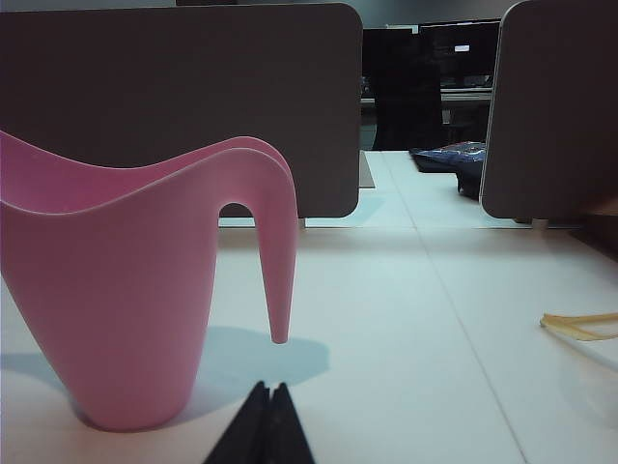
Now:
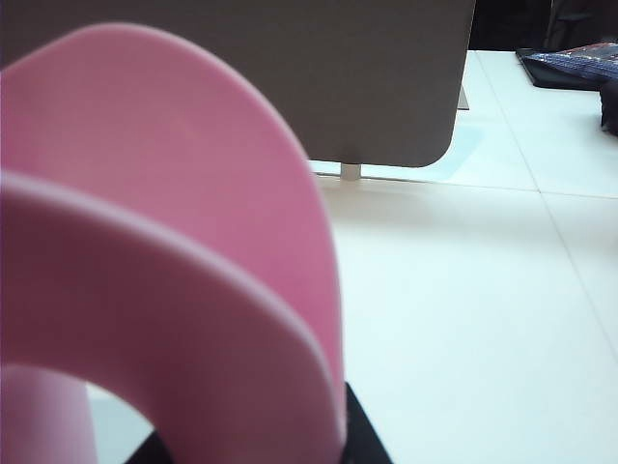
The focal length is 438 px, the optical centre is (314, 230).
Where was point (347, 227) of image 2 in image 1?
[299, 251]
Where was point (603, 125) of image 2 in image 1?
[459, 191]
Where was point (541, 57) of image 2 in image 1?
[424, 153]
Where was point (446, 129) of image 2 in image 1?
[353, 190]
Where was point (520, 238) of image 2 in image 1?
[403, 249]
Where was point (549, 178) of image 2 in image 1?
[423, 221]
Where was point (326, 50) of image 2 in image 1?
[278, 149]
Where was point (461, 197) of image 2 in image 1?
[368, 233]
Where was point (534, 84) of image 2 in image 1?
[419, 170]
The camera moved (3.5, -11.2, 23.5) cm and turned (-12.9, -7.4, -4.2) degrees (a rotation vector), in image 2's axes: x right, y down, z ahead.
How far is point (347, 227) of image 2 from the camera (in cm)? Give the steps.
Match in image 1: (299, 251)
Lens distortion: small
With the camera's turn undone = (299, 251) rotated by (12.9, 7.4, 4.2) degrees = (358, 152)
Disparity in y = 152 - 227 = -75 px
Pixels from centre = 152 - 230 = -78 px
Depth = (focal length * move down - pixels from centre * move ahead) / disparity = (438 * (-11.2) - (-78) * 23.5) / (-75) = (-4905.6 - (-1833)) / (-75) = -3072.6 / (-75) = 41.0 cm
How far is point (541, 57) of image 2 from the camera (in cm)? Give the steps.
Match in image 1: (424, 153)
Lens distortion: small
With the camera's turn undone = (424, 153) rotated by (12.9, 7.4, 4.2) degrees = (507, 51)
Disparity in x = 507 - 541 = -34 px
Pixels from centre = 507 - 314 = 193 px
Depth = (focal length * move right - pixels from centre * move ahead) / disparity = (438 * 3.5 - 193 * 23.5) / (-34) = (1533 - 4535.5) / (-34) = -3002.5 / (-34) = 88.3 cm
